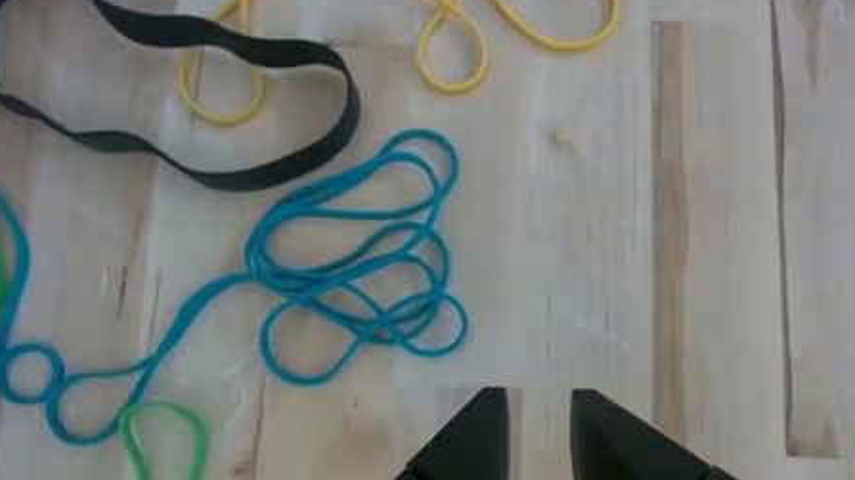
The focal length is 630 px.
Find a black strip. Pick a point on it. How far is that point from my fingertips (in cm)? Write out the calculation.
Where the fingertips would meet: at (551, 421), depth ~ 10.9 cm
Black strip: at (199, 35), depth ~ 22.6 cm
Ahead = object depth - fingertip depth = 22.6 - 10.9 = 11.7 cm
Right of the fingertips ~ -11.7 cm
Down from the fingertips ~ -12.1 cm
Straight-line distance = sqrt(ahead**2 + right**2 + down**2) = sqrt(11.7**2 + (-11.7)**2 + (-12.1)**2) = 20.5 cm
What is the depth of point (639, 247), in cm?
21.4
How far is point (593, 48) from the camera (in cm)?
22.5
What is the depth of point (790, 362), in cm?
20.7
